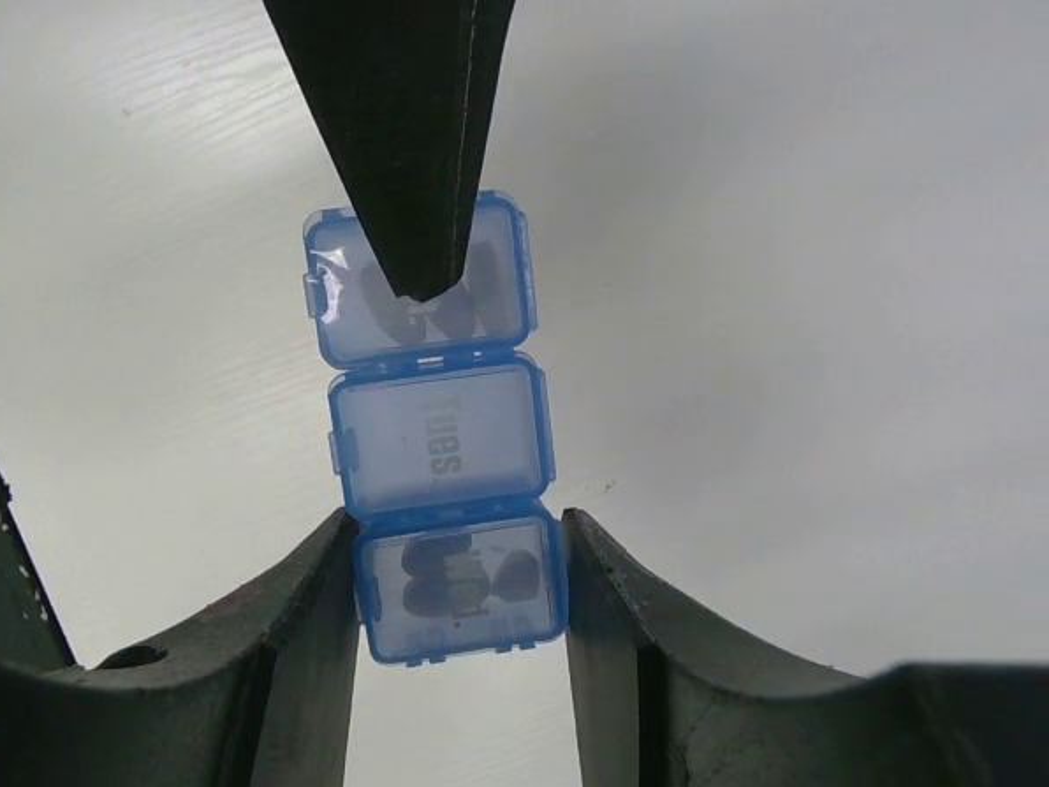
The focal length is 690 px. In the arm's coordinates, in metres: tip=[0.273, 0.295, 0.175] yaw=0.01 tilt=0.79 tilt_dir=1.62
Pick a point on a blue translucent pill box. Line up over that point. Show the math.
Blue translucent pill box: pixel (440, 439)
Going straight down, the gripper lands at: (468, 522)
Error right in the image ≈ -0.004 m
Error up in the image ≈ 0.020 m
Image right, in the arm's axes = (cos(yaw), sin(yaw)) = (cos(0.01), sin(0.01)) = (1.000, 0.010)
Image up, in the arm's axes = (-sin(yaw), cos(yaw)) = (-0.010, 1.000)
Move = error right · image right + error up · image up = -0.004 · (1.000, 0.010) + 0.020 · (-0.010, 1.000) = (-0.004, 0.020) m
New position = tip + move = (0.273, 0.295) + (-0.004, 0.020) = (0.269, 0.315) m
Distance to move = √((-0.004)² + 0.020²) = 0.02040 m
Lined up already (within 0.02 m)? 0.02040 ≥ 0.02, so no
